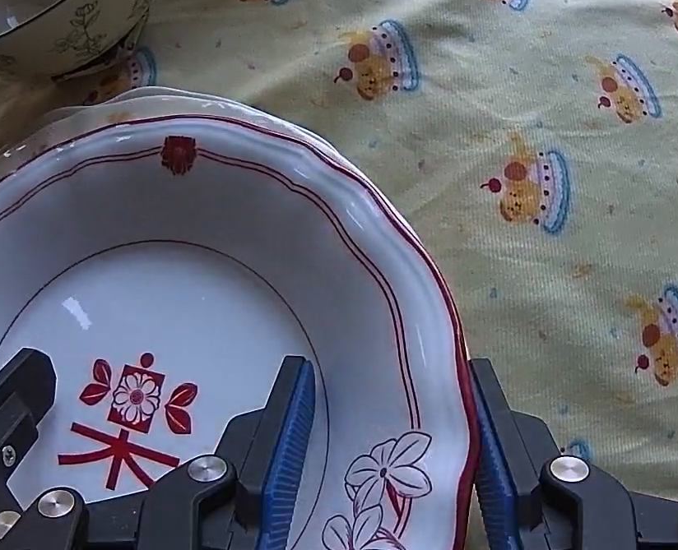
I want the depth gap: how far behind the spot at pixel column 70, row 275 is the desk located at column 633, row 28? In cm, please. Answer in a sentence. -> The desk located at column 633, row 28 is farther by 5.9 centimetres.
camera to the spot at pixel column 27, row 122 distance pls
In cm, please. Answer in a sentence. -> It's roughly 20.1 centimetres from the lens.
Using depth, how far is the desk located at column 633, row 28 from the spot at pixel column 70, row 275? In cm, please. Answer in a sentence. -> It's about 27.4 centimetres.
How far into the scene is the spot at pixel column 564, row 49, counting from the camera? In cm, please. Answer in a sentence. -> I'd estimate 20.2 centimetres.
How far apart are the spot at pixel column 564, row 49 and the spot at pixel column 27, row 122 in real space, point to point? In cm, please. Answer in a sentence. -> It comes to 25.6 centimetres.
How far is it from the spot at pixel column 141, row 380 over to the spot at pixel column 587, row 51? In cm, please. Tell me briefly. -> About 23.0 centimetres apart.
